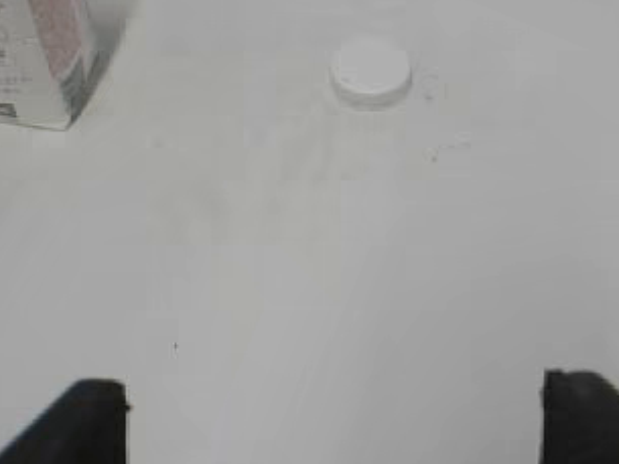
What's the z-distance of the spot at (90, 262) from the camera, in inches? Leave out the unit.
16.5

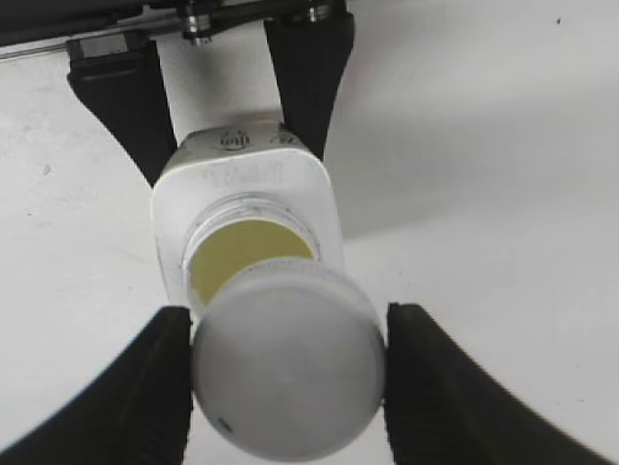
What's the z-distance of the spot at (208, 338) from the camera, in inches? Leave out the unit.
4.5

